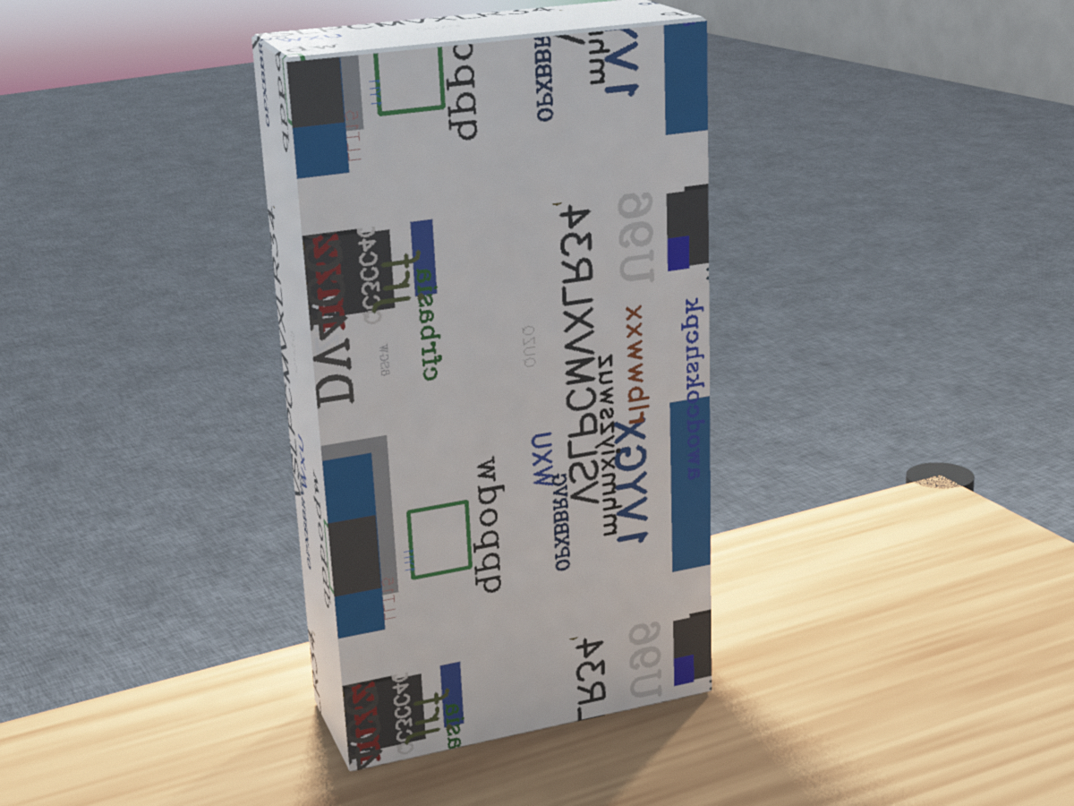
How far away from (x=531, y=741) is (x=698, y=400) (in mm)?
90

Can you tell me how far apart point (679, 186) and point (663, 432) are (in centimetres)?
5.7

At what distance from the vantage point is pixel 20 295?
2841mm

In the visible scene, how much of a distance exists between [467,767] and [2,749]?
0.372 feet

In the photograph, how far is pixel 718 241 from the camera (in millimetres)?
2976

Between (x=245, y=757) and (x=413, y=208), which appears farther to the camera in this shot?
(x=245, y=757)

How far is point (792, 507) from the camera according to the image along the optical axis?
195.7 centimetres

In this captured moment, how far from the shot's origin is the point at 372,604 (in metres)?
0.401

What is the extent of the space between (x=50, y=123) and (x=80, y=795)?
395.8 centimetres

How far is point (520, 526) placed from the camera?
1.337ft

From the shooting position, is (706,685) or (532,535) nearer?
(532,535)

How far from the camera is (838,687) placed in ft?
1.448

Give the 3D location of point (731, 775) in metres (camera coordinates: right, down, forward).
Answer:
(0.044, 0.084, 0.406)

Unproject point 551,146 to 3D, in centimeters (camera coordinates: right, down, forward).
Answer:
(0.3, -5.4, 38.1)

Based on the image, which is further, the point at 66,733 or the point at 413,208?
the point at 66,733

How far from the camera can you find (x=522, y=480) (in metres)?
0.404

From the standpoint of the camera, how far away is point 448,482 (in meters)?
0.398

